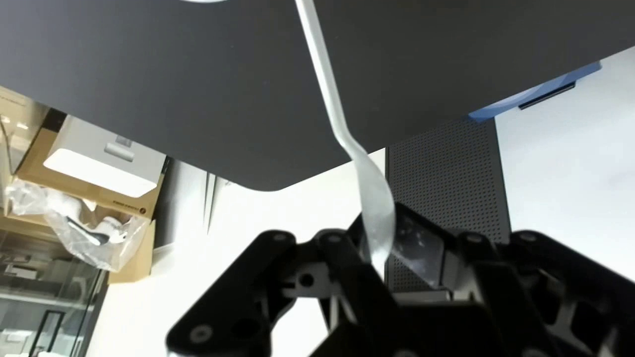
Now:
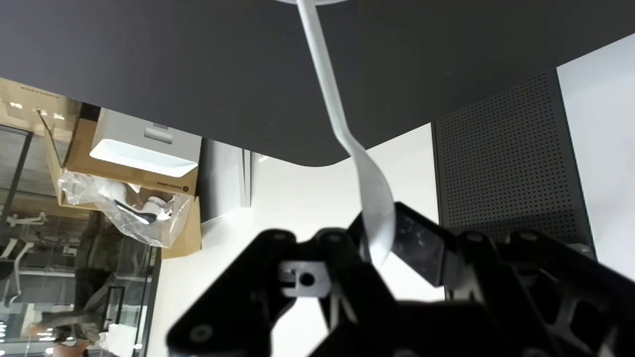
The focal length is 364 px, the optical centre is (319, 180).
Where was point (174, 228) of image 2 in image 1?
[126, 252]
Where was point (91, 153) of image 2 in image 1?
[45, 163]
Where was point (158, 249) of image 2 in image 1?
[106, 273]
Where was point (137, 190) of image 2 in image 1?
[92, 208]
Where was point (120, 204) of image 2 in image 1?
[72, 221]
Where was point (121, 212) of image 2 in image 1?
[71, 229]
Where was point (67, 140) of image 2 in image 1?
[25, 149]
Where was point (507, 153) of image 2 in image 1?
[449, 197]
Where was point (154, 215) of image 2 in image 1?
[106, 236]
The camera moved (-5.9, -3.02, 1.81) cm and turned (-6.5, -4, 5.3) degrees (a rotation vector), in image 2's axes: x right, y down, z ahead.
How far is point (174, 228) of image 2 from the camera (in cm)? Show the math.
Same point in image 1: (126, 252)
Lens distortion: small
Without the rotation = (126, 252) rotated by (6.5, 4, -5.3) degrees = (166, 224)
Disparity in x = 166 - 174 = -8 px, too small to triangulate
Estimated depth: about 224.0 cm
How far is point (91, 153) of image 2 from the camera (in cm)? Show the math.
Same point in image 1: (45, 163)
Lens distortion: small
Without the rotation = (45, 163) rotated by (6.5, 4, -5.3) degrees = (79, 146)
Disparity in x = 79 - 91 = -12 px
Pixels from centre = 79 - 319 = -240 px
Depth = (focal length * move right - pixels from centre * move ahead) / disparity = (364 * (-5.9) - (-240) * 1.81) / (-12) = (-2147.6 - (-434.4)) / (-12) = -1713.2 / (-12) = 142.8 cm
